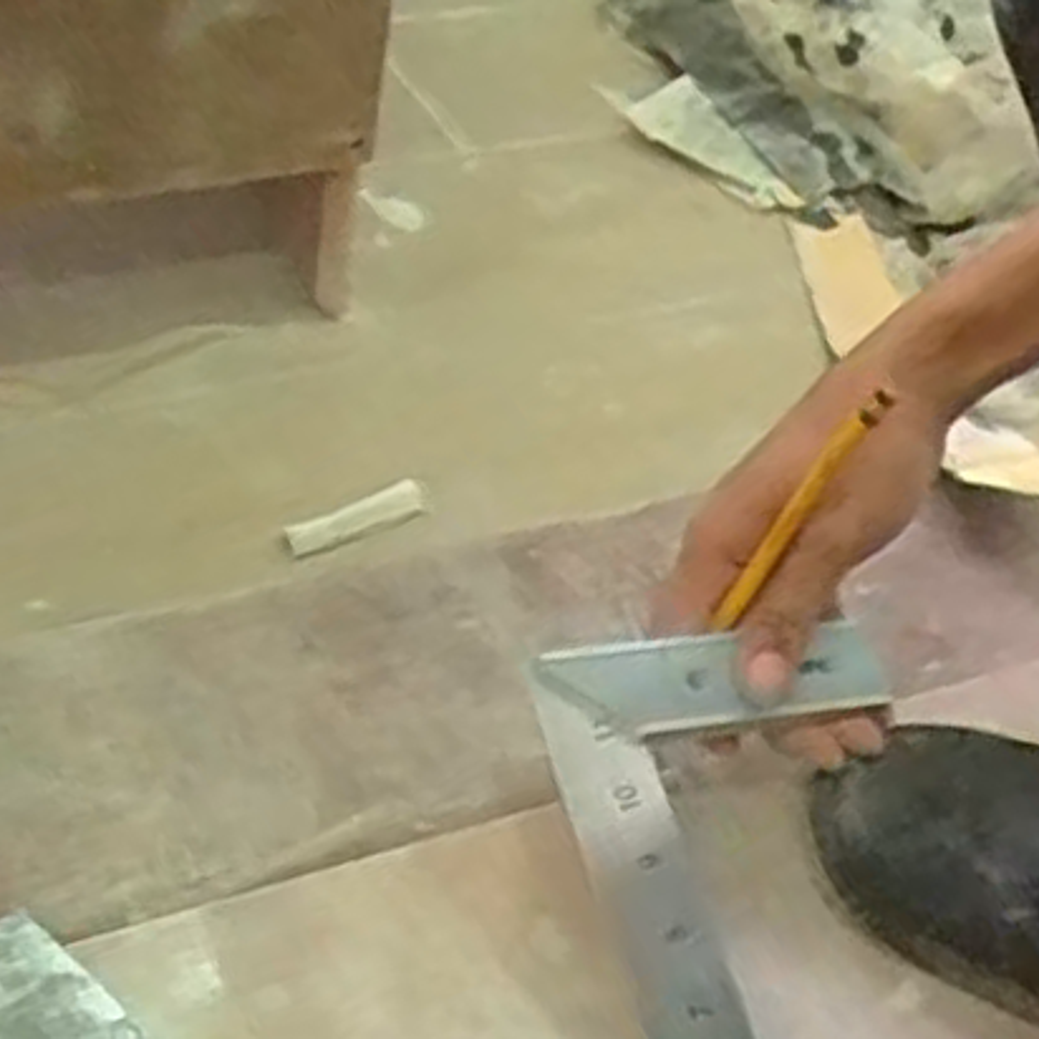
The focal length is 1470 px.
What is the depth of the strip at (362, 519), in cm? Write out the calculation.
Edge pixels: (285, 548), (424, 493)
Physical span ≈ 7.4 cm
Apparent span = √((424 − 285)² + (548 − 493)²) = 149 px
Distance from the camera = focal length × physical span ÷ apparent span = 1470 × 7.4 ÷ 149 = 73.0 cm
